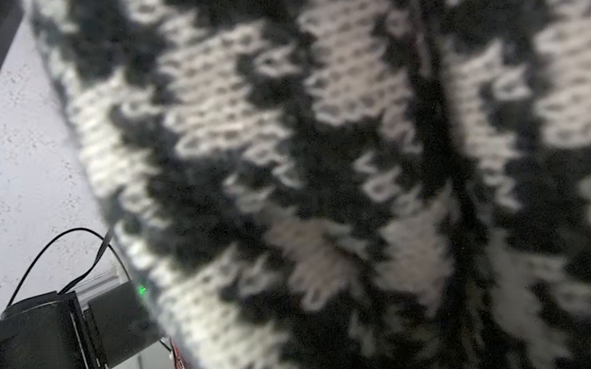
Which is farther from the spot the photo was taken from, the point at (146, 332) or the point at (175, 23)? point at (146, 332)
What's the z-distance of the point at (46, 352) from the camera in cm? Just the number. 35.3
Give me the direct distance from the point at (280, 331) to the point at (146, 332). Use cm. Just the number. 37.8
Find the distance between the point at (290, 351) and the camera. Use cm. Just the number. 7.0
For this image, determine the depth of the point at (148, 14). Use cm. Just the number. 5.5
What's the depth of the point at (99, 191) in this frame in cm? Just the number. 6.8
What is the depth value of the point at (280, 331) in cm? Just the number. 7.0
